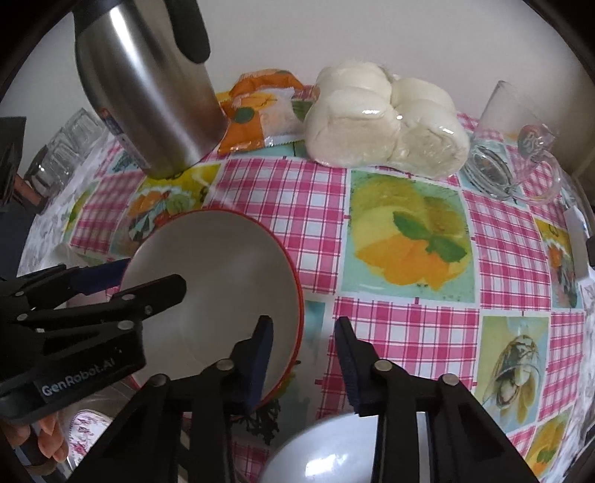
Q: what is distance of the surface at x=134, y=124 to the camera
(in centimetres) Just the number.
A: 14.2
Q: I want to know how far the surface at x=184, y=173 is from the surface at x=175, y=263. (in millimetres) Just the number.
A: 142
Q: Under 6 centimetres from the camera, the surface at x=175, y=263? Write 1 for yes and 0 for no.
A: 0
